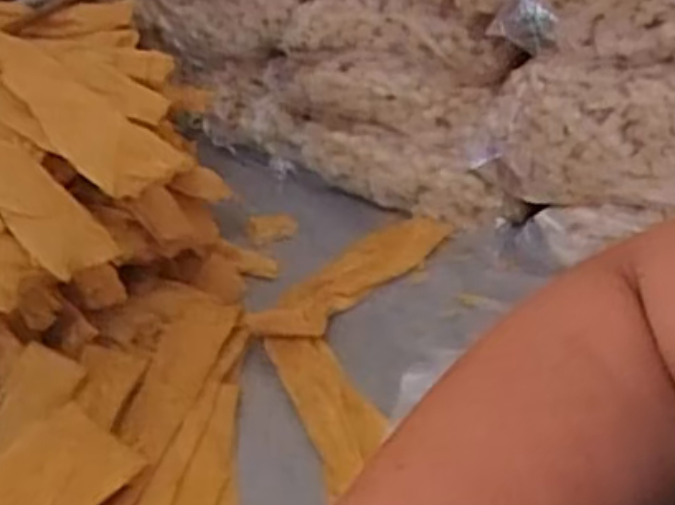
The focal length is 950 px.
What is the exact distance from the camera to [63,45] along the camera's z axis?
1.158 metres

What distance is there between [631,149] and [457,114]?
27.3 centimetres

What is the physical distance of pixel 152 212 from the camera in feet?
3.879

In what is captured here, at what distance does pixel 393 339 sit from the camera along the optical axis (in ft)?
3.807

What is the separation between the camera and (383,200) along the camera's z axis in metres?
1.388

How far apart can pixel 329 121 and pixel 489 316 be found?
39.5 cm

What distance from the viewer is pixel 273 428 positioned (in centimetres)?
104.1

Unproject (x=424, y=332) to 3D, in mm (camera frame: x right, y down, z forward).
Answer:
(106, 96, 1172)

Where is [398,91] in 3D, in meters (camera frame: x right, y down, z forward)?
(0.089, -0.233, 1.360)

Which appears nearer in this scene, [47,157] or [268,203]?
[47,157]

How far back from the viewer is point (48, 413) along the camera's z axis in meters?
0.997

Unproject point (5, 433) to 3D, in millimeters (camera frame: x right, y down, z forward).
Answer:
(-340, 184, 978)

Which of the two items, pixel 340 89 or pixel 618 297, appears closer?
pixel 618 297

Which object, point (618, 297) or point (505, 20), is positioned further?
point (505, 20)

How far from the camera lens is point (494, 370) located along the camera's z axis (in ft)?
1.116

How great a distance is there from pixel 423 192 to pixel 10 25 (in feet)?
1.960

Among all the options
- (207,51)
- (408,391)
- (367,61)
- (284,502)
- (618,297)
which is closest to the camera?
(618,297)

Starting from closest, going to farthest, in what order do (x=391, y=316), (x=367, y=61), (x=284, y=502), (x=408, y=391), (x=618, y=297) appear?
(x=618, y=297)
(x=284, y=502)
(x=408, y=391)
(x=391, y=316)
(x=367, y=61)

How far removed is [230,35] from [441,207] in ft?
1.485

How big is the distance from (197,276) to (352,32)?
0.420 meters

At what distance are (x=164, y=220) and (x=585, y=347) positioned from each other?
35.99 inches

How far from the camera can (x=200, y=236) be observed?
1251mm

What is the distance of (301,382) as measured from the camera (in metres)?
1.092
